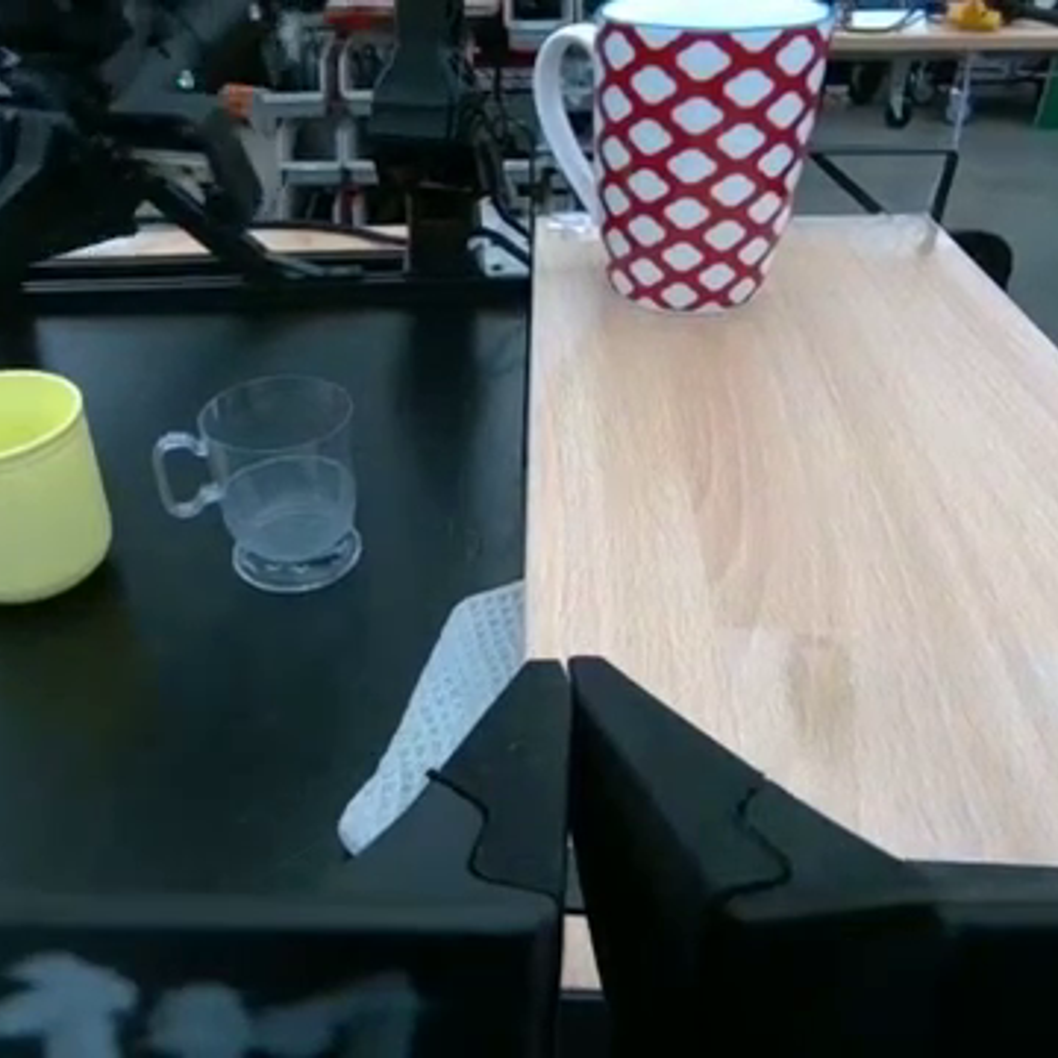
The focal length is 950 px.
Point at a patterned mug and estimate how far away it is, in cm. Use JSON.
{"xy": [709, 63], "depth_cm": 30.9}
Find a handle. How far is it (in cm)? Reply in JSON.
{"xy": [577, 186], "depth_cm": 39.7}
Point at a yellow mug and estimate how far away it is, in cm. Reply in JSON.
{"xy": [16, 471], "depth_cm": 42.3}
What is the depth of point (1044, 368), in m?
0.338
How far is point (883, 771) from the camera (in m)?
0.200
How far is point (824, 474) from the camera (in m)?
0.288
